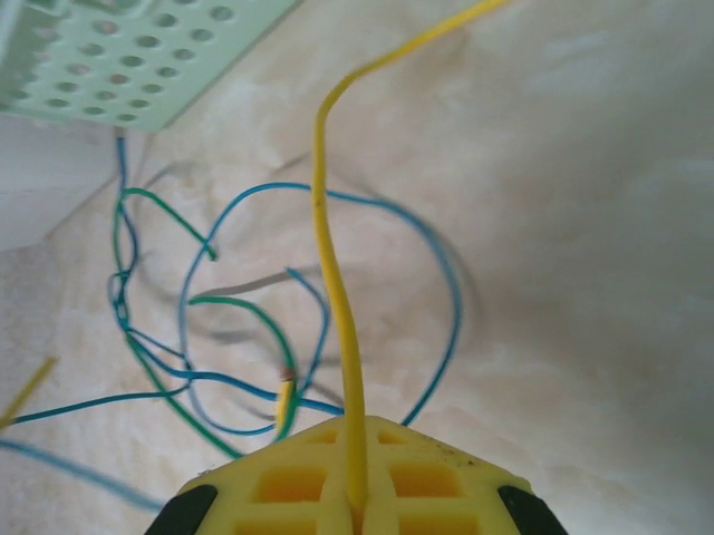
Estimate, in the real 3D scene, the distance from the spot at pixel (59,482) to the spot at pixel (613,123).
17.9 inches
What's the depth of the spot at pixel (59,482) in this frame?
14.3 inches
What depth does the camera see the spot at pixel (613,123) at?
3.9 inches
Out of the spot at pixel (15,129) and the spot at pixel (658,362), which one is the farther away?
the spot at pixel (15,129)
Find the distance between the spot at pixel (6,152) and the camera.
8.5 inches
